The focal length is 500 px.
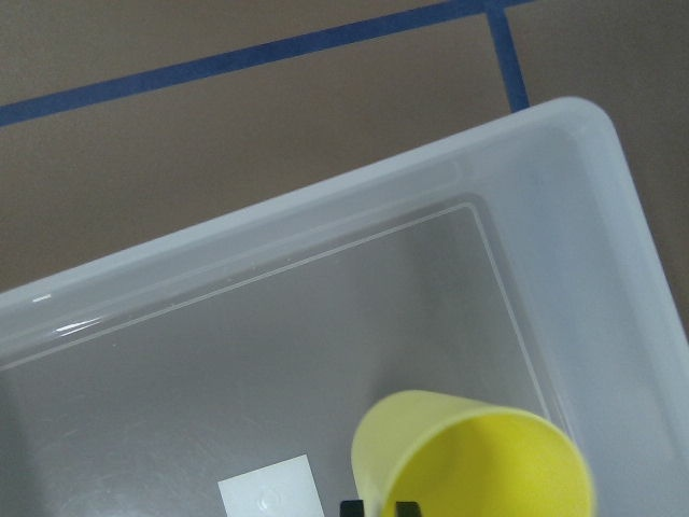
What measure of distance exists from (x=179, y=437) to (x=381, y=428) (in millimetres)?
100

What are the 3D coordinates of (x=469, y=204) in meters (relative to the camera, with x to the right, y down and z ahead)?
(0.063, -0.029, 0.252)

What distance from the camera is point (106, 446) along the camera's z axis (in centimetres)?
24.2

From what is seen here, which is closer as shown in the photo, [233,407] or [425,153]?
[425,153]

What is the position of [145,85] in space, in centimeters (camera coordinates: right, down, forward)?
(-10.0, -8.8, 25.0)

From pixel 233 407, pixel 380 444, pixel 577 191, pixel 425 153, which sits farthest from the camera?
pixel 233 407

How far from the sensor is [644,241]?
0.15 meters

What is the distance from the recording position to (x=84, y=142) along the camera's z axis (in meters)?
0.25

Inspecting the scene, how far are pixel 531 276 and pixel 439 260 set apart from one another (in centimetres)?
4.4

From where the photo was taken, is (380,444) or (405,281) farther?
(405,281)

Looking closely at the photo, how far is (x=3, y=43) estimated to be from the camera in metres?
0.25

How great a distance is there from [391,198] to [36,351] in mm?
189

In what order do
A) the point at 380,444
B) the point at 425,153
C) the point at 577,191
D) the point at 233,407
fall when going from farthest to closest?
the point at 233,407
the point at 380,444
the point at 577,191
the point at 425,153

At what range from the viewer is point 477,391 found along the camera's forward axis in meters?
0.25

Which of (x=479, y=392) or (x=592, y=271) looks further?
(x=479, y=392)

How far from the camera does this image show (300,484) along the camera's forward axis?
246mm

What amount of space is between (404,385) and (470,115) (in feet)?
0.46

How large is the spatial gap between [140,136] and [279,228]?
84mm

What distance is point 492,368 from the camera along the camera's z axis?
251 millimetres

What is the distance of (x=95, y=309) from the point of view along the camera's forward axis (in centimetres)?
24.3

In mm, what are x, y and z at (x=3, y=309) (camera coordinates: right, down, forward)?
(-101, 14, 148)

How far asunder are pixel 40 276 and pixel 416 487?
8.22 inches

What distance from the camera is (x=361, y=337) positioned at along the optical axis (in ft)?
0.82
